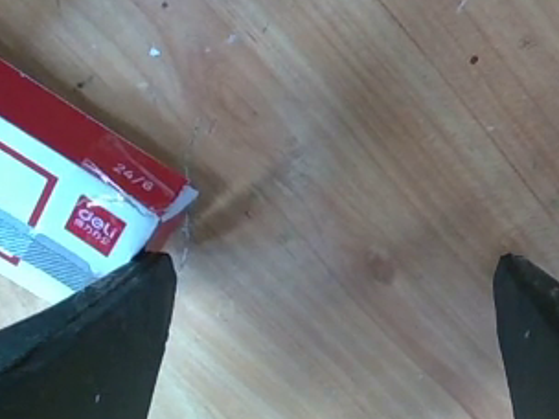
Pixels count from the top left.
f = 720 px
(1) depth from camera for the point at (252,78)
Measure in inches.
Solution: 5.5 in
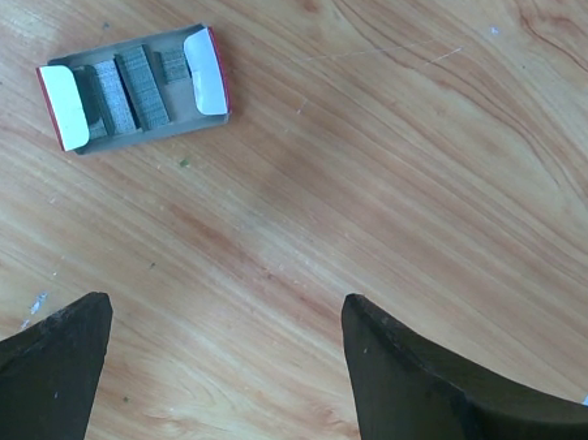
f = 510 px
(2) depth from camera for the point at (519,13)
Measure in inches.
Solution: 9.3 in
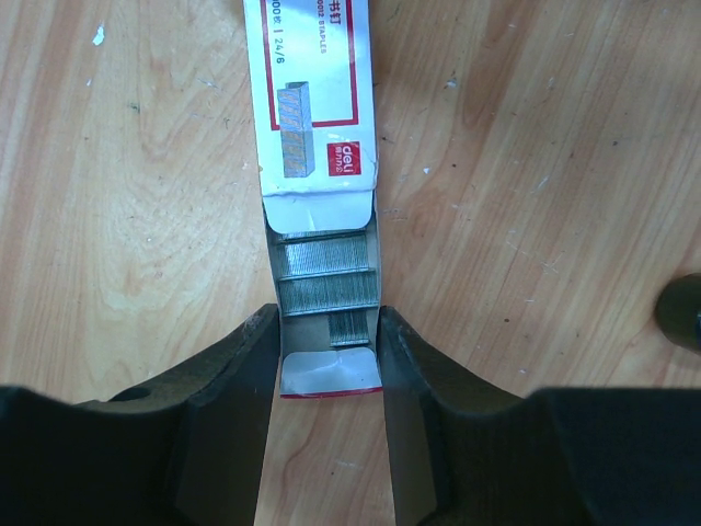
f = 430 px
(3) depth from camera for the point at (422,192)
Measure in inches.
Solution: 5.8 in
